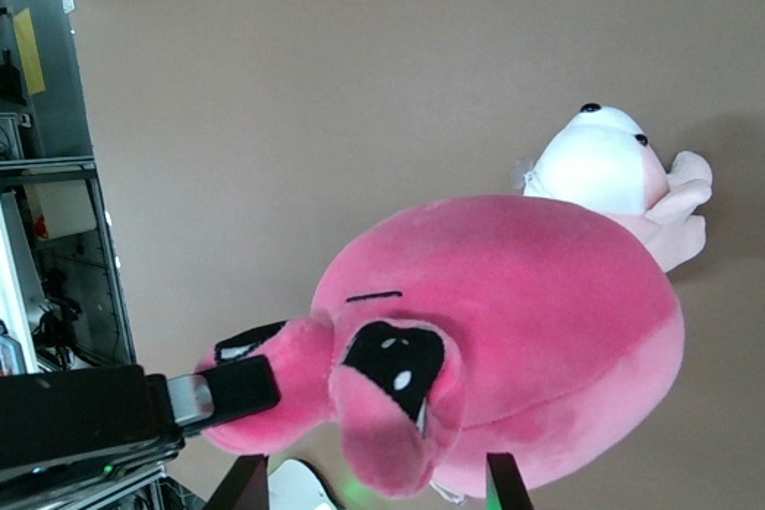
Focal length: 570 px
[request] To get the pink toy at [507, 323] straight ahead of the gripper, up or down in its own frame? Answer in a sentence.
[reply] To aim directly at the pink toy at [507, 323], the end effector must shift, in its own frame, up.
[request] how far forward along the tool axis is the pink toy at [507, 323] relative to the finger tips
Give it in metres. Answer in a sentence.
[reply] The approach-axis offset between the TCP and the pink toy at [507, 323] is 0.060 m.
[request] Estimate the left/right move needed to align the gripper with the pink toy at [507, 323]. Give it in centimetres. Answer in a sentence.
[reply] For the fingers to line up with the pink toy at [507, 323], the hand should shift 4.8 cm right.
